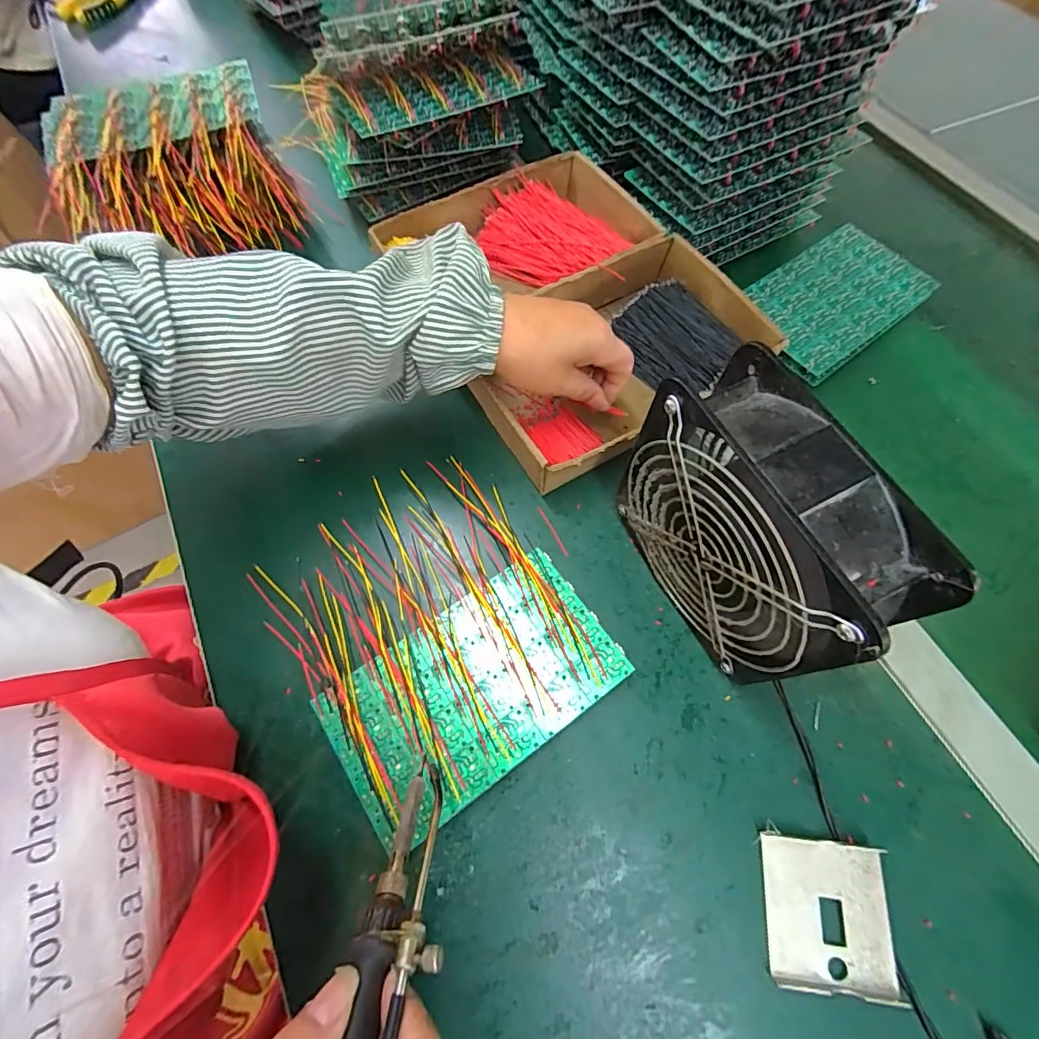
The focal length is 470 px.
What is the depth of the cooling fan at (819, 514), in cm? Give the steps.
Edge pixels: (653, 398), (885, 653)
Physical span ~ 19.8 cm
Span in pixels = sqrt((885 - 653)**2 + (653 - 398)**2) = 345 px
Depth = focal length * physical span / span in pixels = 470 * 19.8 / 345 = 27.0 cm
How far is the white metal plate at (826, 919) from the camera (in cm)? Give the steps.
Edge pixels: (831, 839), (831, 996)
Physical span ~ 8.6 cm
Span in pixels = 996 - 839 = 157 px
Depth = focal length * physical span / span in pixels = 470 * 8.6 / 157 = 25.7 cm
